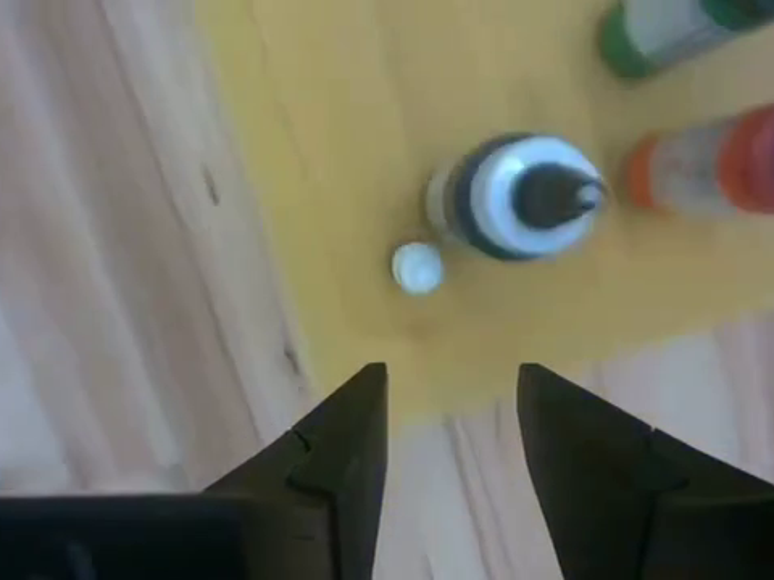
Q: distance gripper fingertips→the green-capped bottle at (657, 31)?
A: 5.9 in
